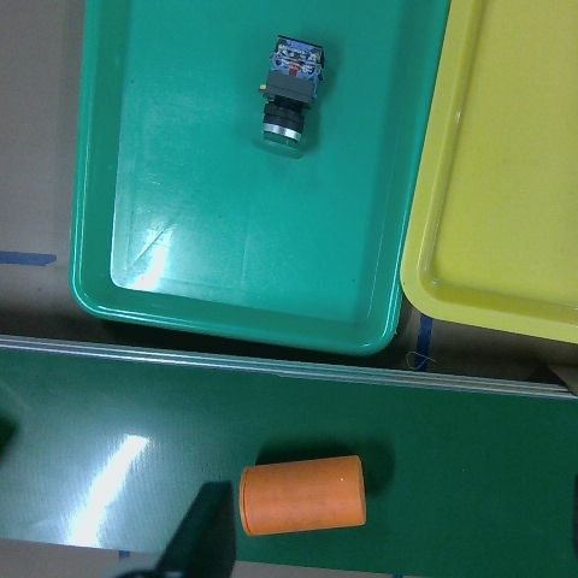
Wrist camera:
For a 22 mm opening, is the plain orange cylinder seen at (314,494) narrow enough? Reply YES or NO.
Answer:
NO
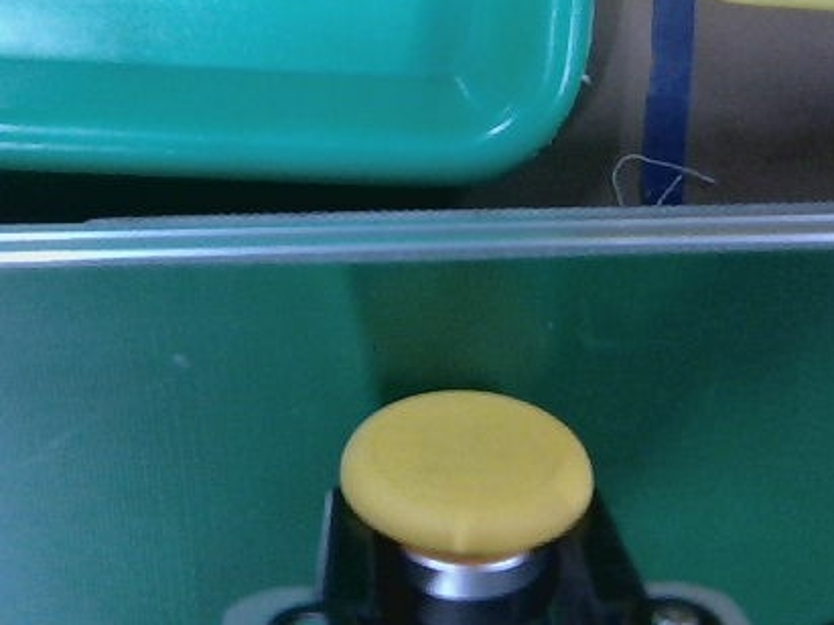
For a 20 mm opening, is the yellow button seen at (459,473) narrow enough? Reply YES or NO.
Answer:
NO
